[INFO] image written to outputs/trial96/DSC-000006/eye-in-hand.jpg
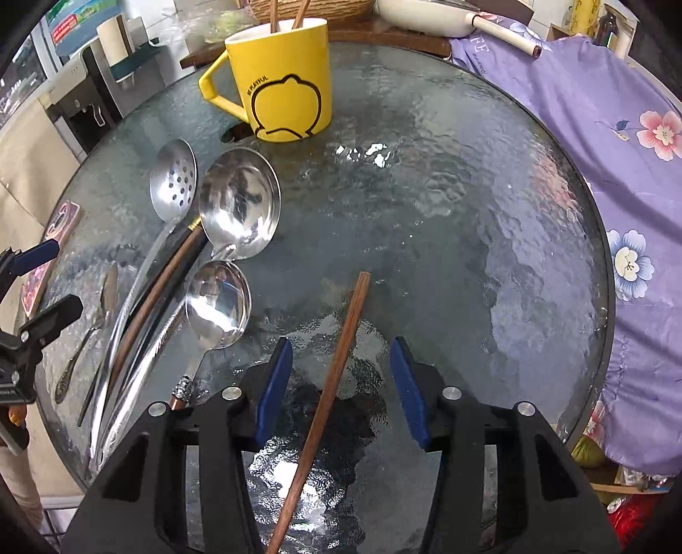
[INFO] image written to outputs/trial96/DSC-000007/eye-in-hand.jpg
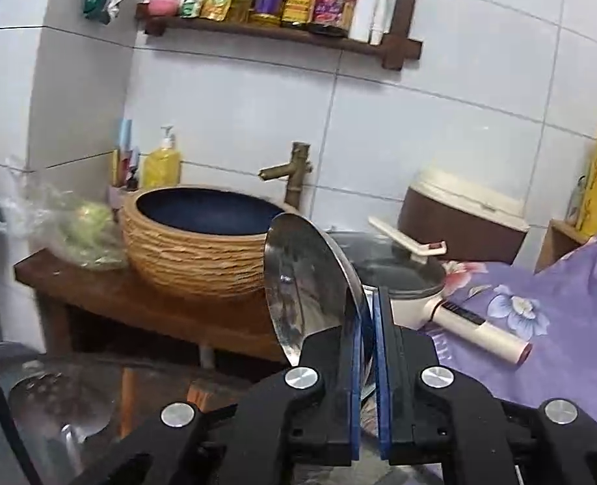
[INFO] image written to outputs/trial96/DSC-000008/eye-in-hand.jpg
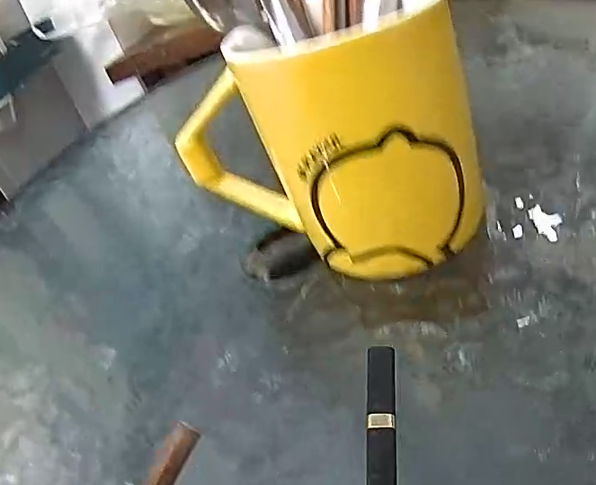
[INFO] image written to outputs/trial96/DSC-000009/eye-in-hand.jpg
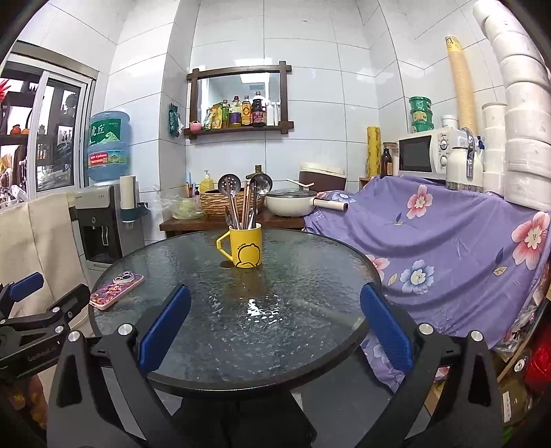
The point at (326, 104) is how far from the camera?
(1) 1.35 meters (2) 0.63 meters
1
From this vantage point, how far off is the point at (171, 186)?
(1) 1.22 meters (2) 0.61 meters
1
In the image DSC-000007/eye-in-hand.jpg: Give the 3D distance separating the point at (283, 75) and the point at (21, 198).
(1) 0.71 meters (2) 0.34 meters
1
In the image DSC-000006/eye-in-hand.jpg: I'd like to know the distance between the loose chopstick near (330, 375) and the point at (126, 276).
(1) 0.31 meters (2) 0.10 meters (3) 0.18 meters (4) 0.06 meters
3
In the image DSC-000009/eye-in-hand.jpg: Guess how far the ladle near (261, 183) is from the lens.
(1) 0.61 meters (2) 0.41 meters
1
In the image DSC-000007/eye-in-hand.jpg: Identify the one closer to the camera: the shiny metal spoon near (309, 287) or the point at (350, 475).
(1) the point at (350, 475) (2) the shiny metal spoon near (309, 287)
2
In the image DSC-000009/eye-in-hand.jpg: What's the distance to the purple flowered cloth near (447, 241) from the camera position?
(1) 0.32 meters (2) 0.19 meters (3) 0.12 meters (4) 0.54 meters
4
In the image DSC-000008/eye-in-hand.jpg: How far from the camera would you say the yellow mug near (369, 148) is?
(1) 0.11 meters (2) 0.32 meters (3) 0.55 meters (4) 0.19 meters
4
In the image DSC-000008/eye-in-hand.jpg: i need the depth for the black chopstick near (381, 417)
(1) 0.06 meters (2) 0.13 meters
2
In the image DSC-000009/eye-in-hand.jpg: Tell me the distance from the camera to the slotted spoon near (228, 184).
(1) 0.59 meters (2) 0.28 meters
1
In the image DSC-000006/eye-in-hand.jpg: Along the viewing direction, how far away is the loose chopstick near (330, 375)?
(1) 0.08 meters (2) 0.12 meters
2
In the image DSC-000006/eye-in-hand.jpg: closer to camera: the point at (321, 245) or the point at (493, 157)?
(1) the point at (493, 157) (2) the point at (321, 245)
2
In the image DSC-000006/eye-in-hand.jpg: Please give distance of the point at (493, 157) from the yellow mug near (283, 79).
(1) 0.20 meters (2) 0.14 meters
1
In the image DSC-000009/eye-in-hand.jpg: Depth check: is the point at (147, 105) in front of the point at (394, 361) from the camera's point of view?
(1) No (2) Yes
1
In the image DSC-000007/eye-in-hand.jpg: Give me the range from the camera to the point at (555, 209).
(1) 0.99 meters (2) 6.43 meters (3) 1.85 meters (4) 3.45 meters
1
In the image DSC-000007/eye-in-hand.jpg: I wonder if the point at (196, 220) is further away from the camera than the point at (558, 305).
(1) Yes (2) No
1
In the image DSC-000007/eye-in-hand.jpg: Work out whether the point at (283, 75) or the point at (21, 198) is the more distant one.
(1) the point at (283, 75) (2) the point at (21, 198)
1
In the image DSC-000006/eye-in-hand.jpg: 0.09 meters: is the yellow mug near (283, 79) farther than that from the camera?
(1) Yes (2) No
1
